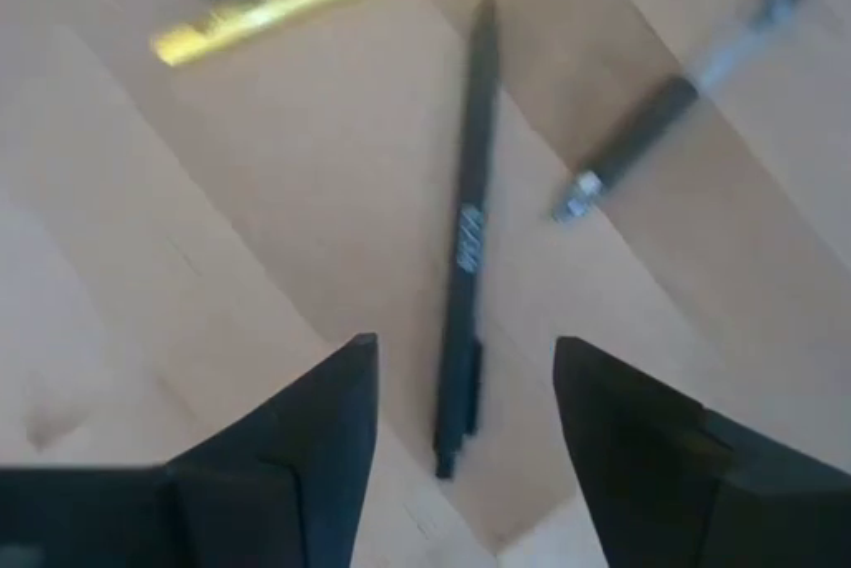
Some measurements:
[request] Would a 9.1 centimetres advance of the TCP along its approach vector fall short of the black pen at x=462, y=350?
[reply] no
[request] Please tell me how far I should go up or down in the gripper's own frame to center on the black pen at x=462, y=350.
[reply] 2.7 centimetres down
